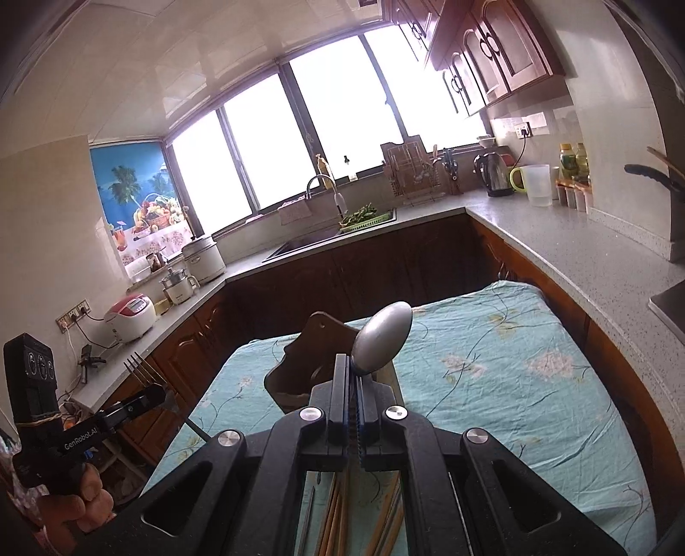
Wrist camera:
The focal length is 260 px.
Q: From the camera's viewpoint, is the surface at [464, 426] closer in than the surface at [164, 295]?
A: Yes
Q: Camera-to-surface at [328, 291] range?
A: Looks like 1.33 m.
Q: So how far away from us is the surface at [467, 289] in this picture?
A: Roughly 1.19 m from the viewpoint.
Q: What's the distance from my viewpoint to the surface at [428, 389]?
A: It's roughly 0.35 m from the lens.
